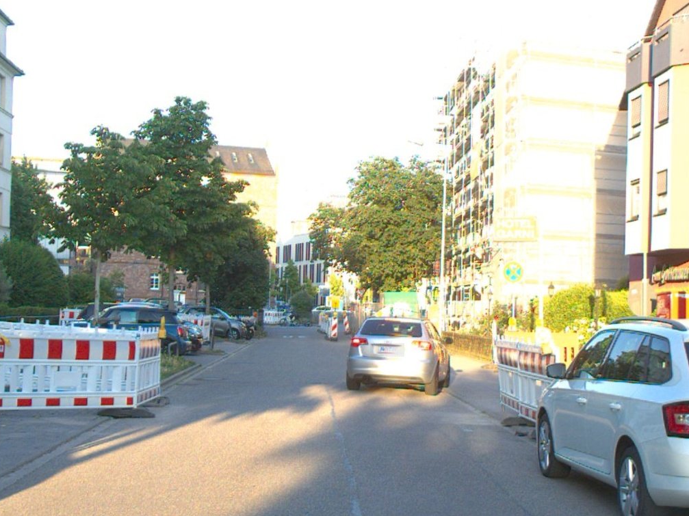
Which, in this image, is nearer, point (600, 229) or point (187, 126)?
point (187, 126)

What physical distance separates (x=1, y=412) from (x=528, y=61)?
136ft

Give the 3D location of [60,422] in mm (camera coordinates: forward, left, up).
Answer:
(13776, 3569, -1972)

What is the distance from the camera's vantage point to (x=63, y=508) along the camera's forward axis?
8.02 metres

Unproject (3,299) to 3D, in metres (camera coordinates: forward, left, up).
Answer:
(40.38, 12.53, -1.46)

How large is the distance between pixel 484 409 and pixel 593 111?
1513 inches

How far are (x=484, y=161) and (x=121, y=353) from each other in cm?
4469

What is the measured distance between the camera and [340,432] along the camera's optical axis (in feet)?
43.3

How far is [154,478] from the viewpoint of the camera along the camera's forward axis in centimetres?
941

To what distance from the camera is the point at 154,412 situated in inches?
598

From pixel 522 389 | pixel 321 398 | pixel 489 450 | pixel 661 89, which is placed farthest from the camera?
pixel 661 89

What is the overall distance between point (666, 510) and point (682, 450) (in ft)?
3.60

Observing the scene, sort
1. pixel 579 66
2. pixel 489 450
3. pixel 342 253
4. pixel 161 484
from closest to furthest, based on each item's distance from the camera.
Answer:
pixel 161 484, pixel 489 450, pixel 579 66, pixel 342 253

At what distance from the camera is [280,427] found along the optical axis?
13614 mm

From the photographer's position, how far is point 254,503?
830 cm

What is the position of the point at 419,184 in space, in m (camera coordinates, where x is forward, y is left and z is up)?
(64.77, -4.36, 4.07)

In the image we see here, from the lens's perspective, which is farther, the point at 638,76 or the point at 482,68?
the point at 482,68

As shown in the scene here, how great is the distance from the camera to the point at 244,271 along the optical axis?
67.4 meters

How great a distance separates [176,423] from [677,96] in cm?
2581

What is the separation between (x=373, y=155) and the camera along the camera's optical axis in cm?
6810

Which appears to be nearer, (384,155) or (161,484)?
(161,484)

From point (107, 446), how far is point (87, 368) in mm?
6023

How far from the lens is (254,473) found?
967cm
